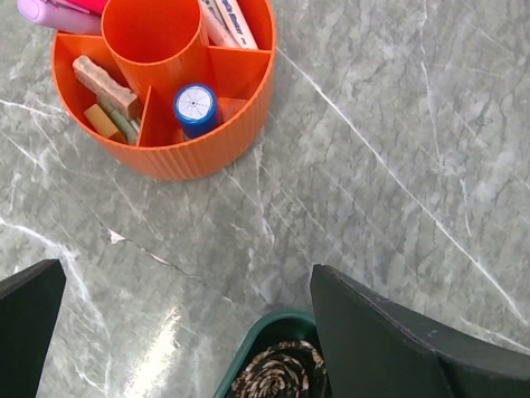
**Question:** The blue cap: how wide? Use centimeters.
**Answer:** Roughly 3 centimetres.

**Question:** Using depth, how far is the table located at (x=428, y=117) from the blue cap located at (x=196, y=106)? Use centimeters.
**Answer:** 21 centimetres or so.

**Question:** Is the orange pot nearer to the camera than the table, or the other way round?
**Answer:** The orange pot is the nearer one.

